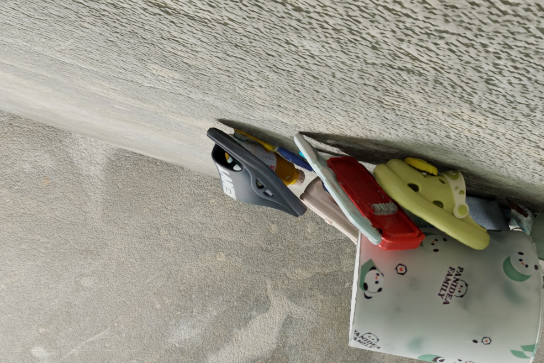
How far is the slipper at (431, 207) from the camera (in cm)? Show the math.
Opposite edges: (374, 169), (489, 238)
Actual size across the view ≈ 18.2 cm
Size in the image = √((489 - 374)² + (238 - 169)²) = 134 px
Focal length ≈ 510 px
Depth = focal length × actual size / size in the image = 510 × 18.2 / 134 = 69.3 cm
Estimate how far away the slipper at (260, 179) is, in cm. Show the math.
Opposite edges: (208, 130), (306, 210)
Actual size across the view ≈ 22.4 cm
Size in the image = √((306 - 208)² + (210 - 130)²) = 127 px
Depth = focal length × actual size / size in the image = 510 × 22.4 / 127 = 90.0 cm
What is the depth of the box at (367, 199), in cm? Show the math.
Opposite edges: (299, 133), (403, 249)
Actual size across the view ≈ 22.0 cm
Size in the image = √((403 - 299)² + (249 - 133)²) = 156 px
Depth = focal length × actual size / size in the image = 510 × 22.0 / 156 = 71.9 cm
